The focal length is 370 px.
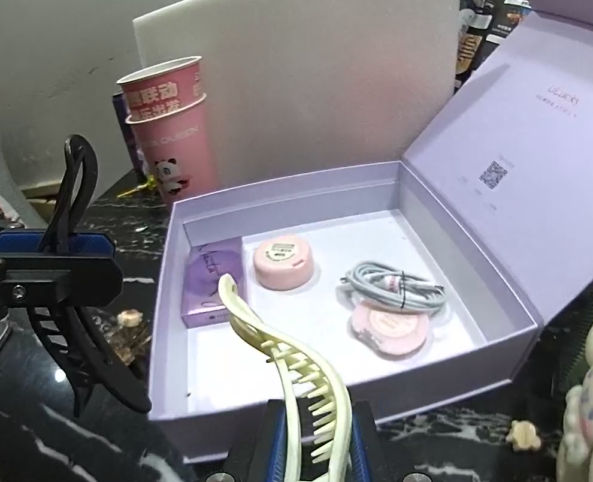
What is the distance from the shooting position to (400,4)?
0.270m

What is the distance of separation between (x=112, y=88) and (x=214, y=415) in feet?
2.556

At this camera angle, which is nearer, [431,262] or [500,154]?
[500,154]

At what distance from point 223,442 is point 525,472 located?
184 millimetres

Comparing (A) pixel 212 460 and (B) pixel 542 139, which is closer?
(A) pixel 212 460

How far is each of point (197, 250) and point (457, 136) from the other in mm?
254

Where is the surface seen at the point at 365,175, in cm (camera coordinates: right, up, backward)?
(6.6, 6.5, -35.5)

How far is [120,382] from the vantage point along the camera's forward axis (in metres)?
0.133

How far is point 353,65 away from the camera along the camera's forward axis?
31.9 centimetres

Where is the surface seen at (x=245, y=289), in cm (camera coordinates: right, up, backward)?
(-4.2, -3.8, -29.6)

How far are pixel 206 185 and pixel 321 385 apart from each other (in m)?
0.324

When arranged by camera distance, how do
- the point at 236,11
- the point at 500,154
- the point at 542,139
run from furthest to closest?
the point at 236,11 > the point at 500,154 > the point at 542,139

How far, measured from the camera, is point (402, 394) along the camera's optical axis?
184 mm

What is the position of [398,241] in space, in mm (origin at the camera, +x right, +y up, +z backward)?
(94, 1, -335)

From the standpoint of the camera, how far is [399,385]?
17.6 centimetres

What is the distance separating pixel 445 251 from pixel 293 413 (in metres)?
0.225

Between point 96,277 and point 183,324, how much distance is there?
0.163m

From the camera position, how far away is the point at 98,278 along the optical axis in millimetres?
117

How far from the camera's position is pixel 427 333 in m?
0.247

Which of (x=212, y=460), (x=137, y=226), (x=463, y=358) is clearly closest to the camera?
(x=463, y=358)

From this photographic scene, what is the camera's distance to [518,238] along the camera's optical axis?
20.8cm

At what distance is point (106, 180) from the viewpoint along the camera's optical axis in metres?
0.878

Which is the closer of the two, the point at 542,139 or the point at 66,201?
the point at 66,201
